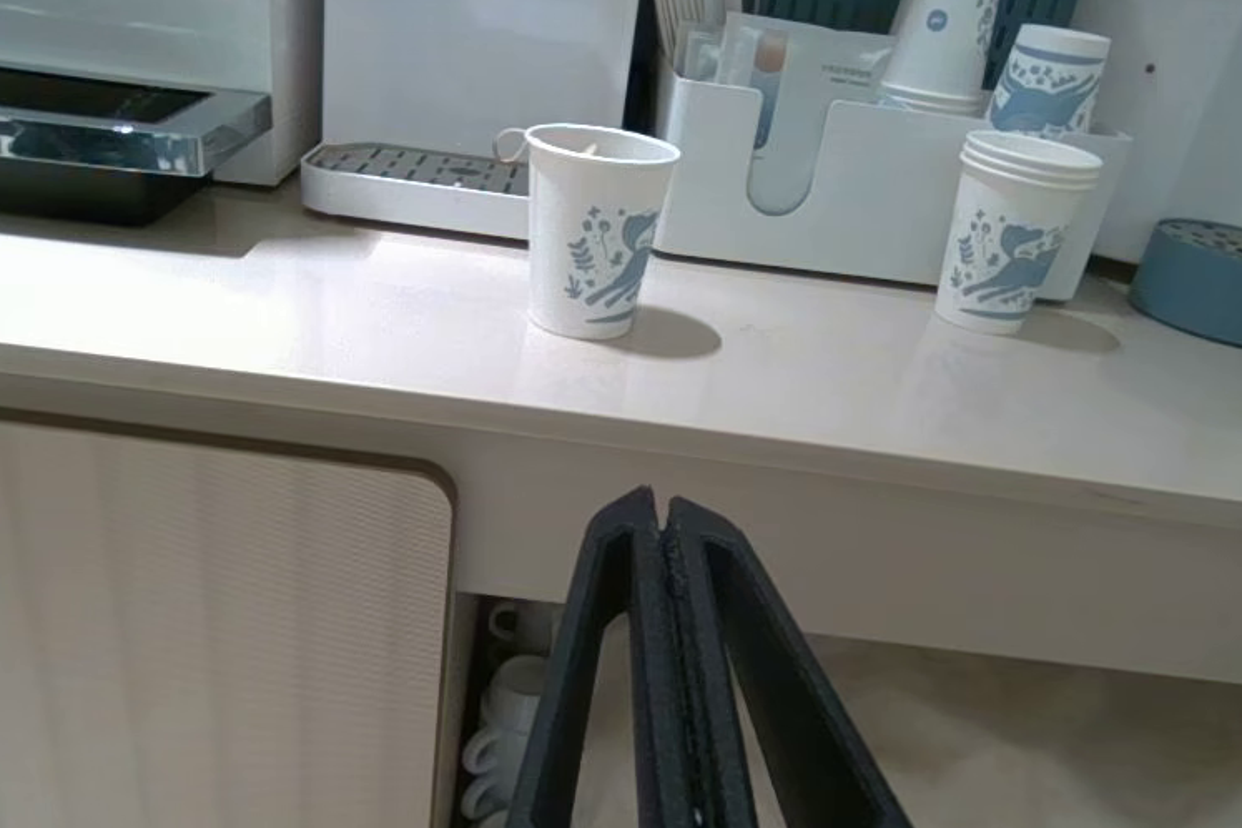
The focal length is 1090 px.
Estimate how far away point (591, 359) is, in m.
0.524
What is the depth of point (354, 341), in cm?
50.6
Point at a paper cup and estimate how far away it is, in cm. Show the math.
Location: (1058, 59)
Edges: (1002, 70), (1094, 93)
Span in the image = √((1094 - 1002)² + (93 - 70)²) = 95 px
Actual span ≈ 5.5 cm
Depth = focal length × actual span / span in the image = 1090 × 5.5 / 95 = 63.1 cm
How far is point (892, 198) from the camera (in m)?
0.654
